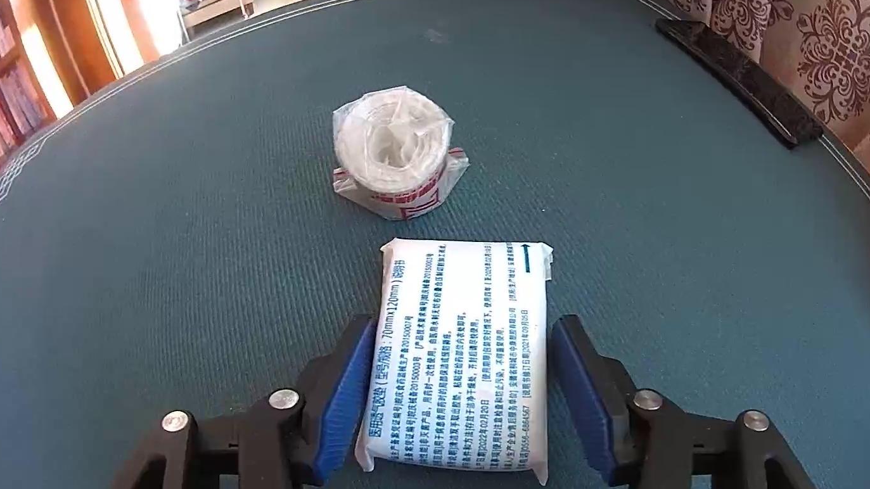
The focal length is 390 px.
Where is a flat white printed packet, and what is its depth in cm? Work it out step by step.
Location: (462, 359)
Opposite edges: (372, 358), (547, 363)
Size in pixels = √((547 - 372)² + (363 - 358)²) = 175 px
True size ≈ 4.9 cm
Depth = focal length · true size / size in pixels = 390 · 4.9 / 175 = 10.9 cm
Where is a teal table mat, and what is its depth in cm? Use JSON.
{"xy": [184, 277], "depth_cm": 13.5}
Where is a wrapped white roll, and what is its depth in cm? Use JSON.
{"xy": [396, 156], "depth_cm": 12.3}
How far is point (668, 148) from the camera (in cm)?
18.9
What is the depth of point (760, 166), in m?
0.187
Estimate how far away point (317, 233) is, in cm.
15.1
